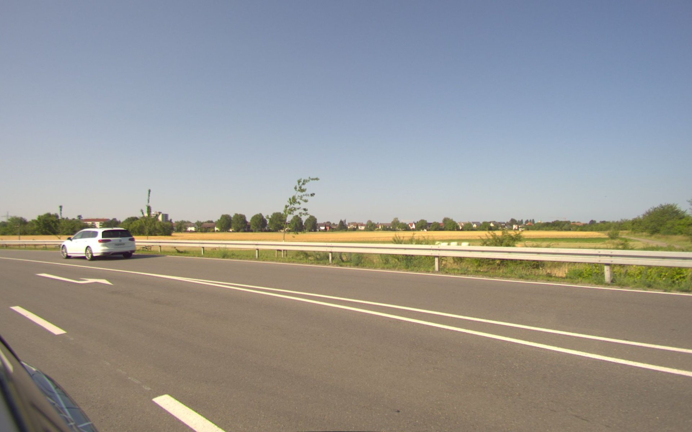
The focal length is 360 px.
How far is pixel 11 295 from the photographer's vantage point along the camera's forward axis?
8248 mm

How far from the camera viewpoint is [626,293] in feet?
22.6

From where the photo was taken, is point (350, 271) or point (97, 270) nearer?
point (350, 271)

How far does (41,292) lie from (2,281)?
3552 mm

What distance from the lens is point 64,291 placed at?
28.1 feet

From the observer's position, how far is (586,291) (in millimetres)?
7256

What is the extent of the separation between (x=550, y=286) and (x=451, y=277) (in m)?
2.30

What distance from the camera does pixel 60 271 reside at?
516 inches

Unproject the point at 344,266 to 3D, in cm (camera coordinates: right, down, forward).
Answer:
(12, 173, 1228)

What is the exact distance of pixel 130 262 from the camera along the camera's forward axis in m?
15.8

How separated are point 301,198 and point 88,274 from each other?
10916mm

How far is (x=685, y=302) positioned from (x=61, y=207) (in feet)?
148

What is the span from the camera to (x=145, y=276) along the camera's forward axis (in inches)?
434

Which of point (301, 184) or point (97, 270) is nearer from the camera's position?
point (97, 270)

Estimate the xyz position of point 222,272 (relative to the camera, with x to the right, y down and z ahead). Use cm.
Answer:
(-372, 177, 1131)

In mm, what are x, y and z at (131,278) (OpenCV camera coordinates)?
(-6125, 1814, 10549)

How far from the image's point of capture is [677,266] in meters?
7.24

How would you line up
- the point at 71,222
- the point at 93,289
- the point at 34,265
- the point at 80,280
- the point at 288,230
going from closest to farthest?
1. the point at 93,289
2. the point at 80,280
3. the point at 34,265
4. the point at 288,230
5. the point at 71,222

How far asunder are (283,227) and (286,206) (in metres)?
1.15

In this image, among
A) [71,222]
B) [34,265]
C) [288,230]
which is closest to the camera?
[34,265]

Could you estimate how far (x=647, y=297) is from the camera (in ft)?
21.3

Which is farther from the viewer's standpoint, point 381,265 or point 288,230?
point 288,230

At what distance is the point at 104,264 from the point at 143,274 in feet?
17.1
